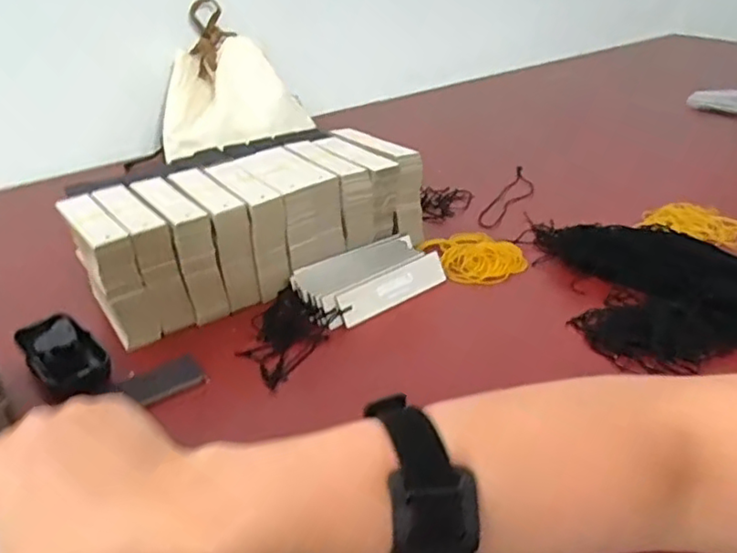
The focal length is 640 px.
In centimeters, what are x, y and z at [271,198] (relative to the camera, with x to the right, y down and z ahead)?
(-9.3, -7.5, 61.2)

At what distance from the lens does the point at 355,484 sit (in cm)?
26.3

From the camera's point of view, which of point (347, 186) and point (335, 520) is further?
point (347, 186)

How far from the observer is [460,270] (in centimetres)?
67.4

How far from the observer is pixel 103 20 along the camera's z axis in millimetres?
1310

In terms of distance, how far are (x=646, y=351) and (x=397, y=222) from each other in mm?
296

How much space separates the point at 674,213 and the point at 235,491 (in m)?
0.655

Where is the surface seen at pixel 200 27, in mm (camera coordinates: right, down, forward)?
(-280, -413, 1064)

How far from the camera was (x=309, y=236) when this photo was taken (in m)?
0.647

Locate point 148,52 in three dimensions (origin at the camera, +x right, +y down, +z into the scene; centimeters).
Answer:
(-46.2, -47.0, 134.3)

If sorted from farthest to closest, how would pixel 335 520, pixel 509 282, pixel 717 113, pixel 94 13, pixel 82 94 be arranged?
1. pixel 82 94
2. pixel 94 13
3. pixel 717 113
4. pixel 509 282
5. pixel 335 520

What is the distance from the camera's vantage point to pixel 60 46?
1400mm

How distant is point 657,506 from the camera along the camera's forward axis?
0.870ft

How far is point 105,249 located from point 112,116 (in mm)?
1040

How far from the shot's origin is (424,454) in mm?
267

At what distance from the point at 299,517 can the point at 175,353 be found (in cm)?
34.4

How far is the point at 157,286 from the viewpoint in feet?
1.916

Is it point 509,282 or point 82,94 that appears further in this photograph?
point 82,94

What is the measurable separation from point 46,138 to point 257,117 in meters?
0.807

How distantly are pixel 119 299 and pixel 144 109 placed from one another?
970 mm

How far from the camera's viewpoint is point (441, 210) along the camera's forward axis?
829mm

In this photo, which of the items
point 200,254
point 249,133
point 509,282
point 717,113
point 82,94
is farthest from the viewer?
point 82,94

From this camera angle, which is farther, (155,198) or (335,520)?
(155,198)
